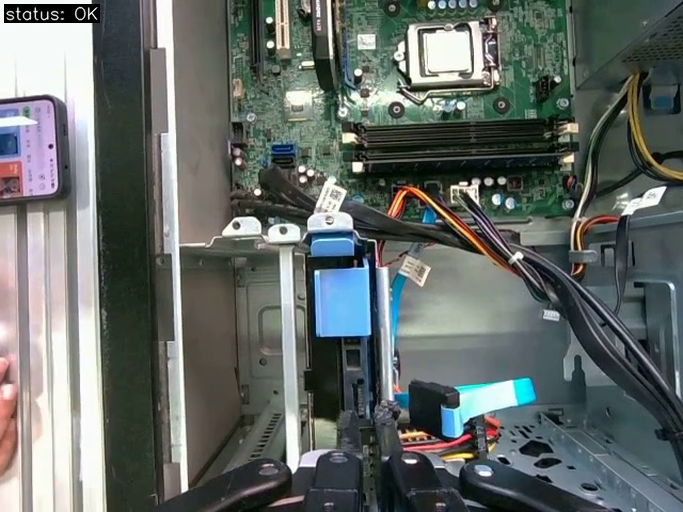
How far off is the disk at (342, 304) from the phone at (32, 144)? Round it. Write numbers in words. twelve inches
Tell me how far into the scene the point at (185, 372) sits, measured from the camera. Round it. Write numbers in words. eight inches
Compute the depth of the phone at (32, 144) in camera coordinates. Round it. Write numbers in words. twelve inches
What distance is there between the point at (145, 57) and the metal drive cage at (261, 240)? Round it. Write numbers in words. three inches
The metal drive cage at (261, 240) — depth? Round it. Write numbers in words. seven inches
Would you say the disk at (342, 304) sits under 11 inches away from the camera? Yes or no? yes
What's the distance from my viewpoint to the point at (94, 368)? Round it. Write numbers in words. thirteen inches
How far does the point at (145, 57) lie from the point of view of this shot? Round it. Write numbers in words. six inches
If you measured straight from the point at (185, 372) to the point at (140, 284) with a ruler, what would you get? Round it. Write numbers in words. three inches
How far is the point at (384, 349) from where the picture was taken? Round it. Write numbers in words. seven inches
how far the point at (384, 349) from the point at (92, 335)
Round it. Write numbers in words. ten inches
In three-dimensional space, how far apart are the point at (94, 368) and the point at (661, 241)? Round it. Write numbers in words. fifteen inches
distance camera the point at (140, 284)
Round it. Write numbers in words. six inches
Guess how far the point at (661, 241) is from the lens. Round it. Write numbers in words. nine inches
